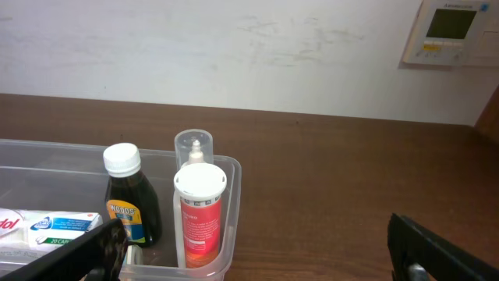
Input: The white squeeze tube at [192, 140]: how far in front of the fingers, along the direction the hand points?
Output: About 11.1 cm along the axis.
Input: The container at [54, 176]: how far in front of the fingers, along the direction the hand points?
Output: About 15.7 cm along the axis.
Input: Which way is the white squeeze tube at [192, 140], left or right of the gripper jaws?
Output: From what I can see, left.
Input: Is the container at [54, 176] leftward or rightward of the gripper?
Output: I'd say left.
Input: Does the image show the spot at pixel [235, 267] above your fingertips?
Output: No.
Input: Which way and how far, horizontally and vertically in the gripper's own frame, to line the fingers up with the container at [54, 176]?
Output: You'd move 20.9 cm to the left and 7.7 cm down.
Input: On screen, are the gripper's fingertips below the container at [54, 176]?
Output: Yes.
